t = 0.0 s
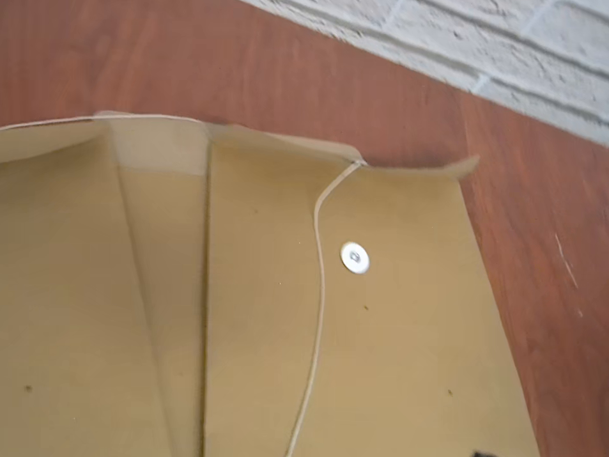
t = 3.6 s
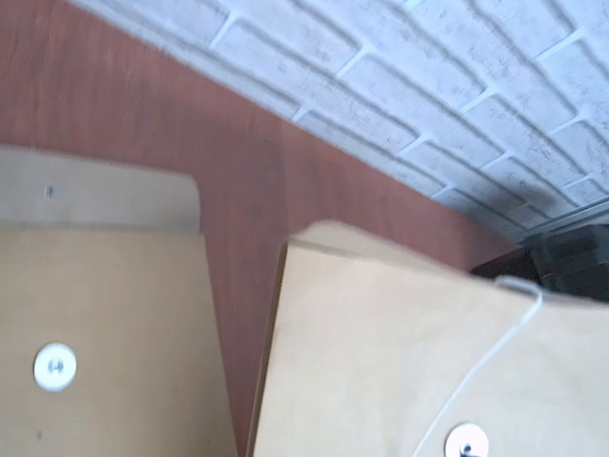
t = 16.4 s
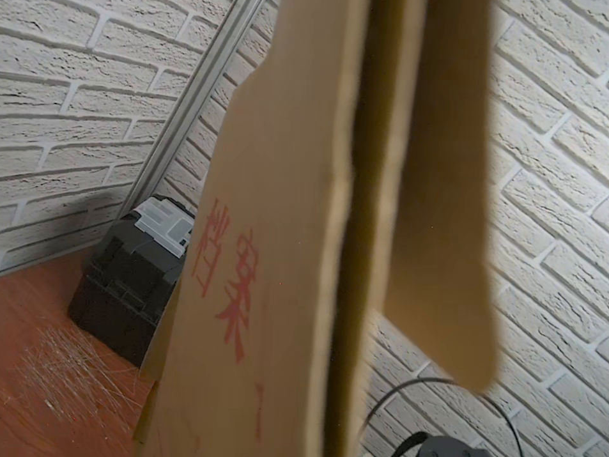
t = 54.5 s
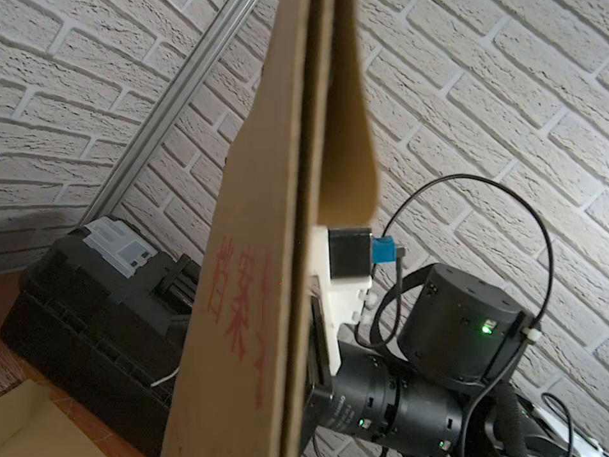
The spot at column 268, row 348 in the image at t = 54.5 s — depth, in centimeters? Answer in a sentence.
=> It's roughly 8.3 centimeters from the lens.
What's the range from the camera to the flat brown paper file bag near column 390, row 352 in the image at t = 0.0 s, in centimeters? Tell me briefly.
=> Maybe 32.4 centimeters.
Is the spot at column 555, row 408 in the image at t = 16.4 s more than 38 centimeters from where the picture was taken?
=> yep
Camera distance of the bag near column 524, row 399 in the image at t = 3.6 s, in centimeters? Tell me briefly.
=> Close to 22.2 centimeters.
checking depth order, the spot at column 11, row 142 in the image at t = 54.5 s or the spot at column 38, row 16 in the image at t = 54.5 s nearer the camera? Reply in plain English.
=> The spot at column 38, row 16 in the image at t = 54.5 s, I think.
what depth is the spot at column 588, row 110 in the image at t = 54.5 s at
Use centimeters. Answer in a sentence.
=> The camera is 68.0 centimeters from the spot at column 588, row 110 in the image at t = 54.5 s.
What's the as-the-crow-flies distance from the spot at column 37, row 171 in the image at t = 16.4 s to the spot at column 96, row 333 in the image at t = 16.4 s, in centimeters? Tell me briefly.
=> ~24.0 centimeters
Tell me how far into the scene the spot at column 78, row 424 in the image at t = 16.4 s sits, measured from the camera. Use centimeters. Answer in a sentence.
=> The camera is 52.3 centimeters from the spot at column 78, row 424 in the image at t = 16.4 s.
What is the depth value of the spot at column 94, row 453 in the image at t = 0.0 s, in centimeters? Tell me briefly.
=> About 22.8 centimeters.
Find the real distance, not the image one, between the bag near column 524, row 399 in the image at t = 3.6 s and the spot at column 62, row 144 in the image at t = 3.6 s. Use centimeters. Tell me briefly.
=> Roughly 32.8 centimeters in a straight line.
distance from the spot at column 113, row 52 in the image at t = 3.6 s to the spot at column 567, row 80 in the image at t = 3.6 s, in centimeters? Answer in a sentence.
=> The distance is about 50.8 centimeters.
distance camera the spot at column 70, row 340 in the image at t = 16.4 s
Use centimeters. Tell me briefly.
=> Close to 60.4 centimeters.
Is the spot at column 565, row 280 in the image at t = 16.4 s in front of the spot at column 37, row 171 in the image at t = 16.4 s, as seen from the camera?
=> nope
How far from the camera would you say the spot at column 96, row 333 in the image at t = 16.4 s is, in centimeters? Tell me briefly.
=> Depth: 63.1 centimeters.
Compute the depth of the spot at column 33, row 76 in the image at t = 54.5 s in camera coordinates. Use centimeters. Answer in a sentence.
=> It's roughly 50.3 centimeters from the lens.
